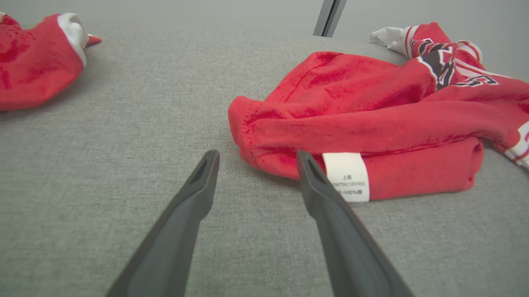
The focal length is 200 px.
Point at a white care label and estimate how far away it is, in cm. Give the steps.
Pixel: (346, 168)
Edges: (342, 152), (353, 202)
Span in the image = √((353 - 342)² + (202 - 152)²) = 51 px
Physical span ≈ 3.1 cm
Depth = focal length · physical span / span in the image = 200 · 3.1 / 51 = 12.2 cm
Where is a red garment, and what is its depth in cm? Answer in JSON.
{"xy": [406, 114], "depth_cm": 14.4}
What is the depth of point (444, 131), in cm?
14.7
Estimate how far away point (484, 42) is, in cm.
65.3
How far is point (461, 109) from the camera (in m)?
0.165
